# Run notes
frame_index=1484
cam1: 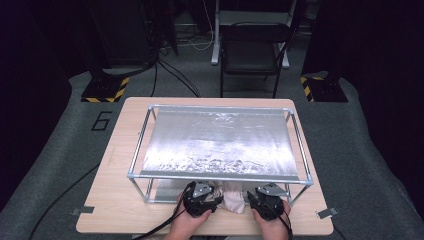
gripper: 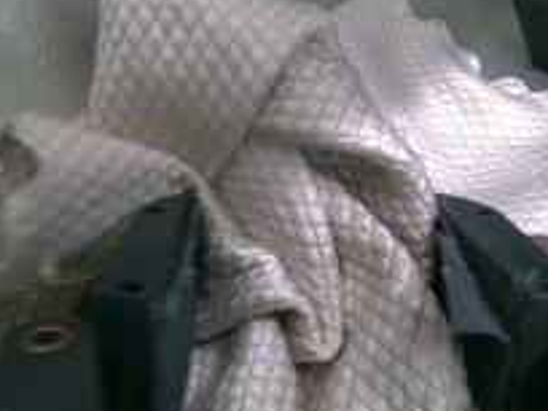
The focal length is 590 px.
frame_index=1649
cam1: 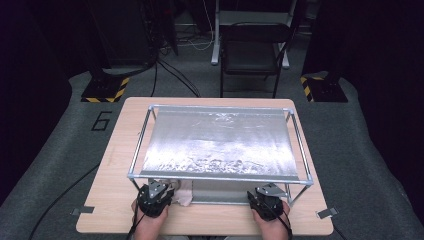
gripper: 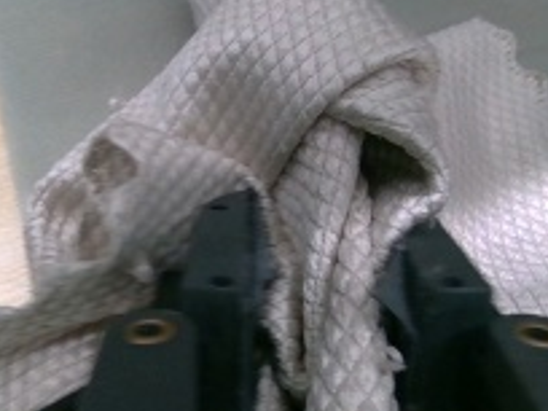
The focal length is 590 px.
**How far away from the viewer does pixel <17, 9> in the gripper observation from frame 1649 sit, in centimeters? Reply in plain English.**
From the lens, pixel <17, 9> in the gripper observation from frame 1649 is about 16.6 centimetres away.

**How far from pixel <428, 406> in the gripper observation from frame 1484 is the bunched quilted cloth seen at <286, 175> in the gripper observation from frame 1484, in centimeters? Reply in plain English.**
The distance of the bunched quilted cloth seen at <286, 175> in the gripper observation from frame 1484 from pixel <428, 406> in the gripper observation from frame 1484 is about 4.2 centimetres.

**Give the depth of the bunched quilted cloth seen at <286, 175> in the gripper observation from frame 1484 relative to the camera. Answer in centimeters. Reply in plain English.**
From where the picture was taken, the bunched quilted cloth seen at <286, 175> in the gripper observation from frame 1484 is about 9.9 centimetres away.

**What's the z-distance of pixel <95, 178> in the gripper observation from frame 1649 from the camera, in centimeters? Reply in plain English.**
Relative to the camera, pixel <95, 178> in the gripper observation from frame 1649 sits at a depth of 10.3 centimetres.

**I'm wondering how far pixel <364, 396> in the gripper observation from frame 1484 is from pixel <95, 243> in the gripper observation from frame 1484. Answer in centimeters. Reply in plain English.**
Between pixel <95, 243> in the gripper observation from frame 1484 and pixel <364, 396> in the gripper observation from frame 1484, the distance is 5.0 centimetres.

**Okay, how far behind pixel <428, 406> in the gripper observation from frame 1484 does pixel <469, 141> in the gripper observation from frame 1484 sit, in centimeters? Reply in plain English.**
The offset in depth of pixel <469, 141> in the gripper observation from frame 1484 relative to pixel <428, 406> in the gripper observation from frame 1484 is 5.4 centimetres.

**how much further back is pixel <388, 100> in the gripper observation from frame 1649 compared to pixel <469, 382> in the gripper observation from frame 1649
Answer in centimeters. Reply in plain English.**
Measured from the camera, pixel <388, 100> in the gripper observation from frame 1649 sits behind pixel <469, 382> in the gripper observation from frame 1649 by 2.7 centimetres.

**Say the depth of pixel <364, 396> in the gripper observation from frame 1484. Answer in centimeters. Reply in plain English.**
The distance between the camera and pixel <364, 396> in the gripper observation from frame 1484 comes out to 8.8 centimetres.

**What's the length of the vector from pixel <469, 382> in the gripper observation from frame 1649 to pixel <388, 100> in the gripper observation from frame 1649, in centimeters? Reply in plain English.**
The 3D distance between pixel <469, 382> in the gripper observation from frame 1649 and pixel <388, 100> in the gripper observation from frame 1649 comes to 4.9 centimetres.

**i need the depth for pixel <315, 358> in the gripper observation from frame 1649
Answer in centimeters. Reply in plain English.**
Along the camera's viewing axis, pixel <315, 358> in the gripper observation from frame 1649 is 8.6 centimetres out.

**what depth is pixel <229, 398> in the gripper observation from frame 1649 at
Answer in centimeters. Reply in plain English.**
Measured from the camera, pixel <229, 398> in the gripper observation from frame 1649 is 7.5 centimetres away.

